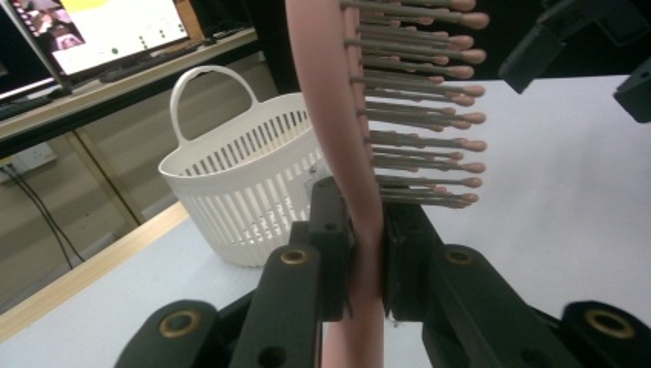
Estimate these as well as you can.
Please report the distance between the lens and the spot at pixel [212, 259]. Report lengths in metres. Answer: 0.312
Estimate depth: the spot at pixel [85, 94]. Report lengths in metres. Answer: 1.169
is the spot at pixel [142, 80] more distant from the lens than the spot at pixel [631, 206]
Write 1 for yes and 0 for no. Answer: 1
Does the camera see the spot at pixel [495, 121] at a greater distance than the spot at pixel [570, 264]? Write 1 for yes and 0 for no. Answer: 1
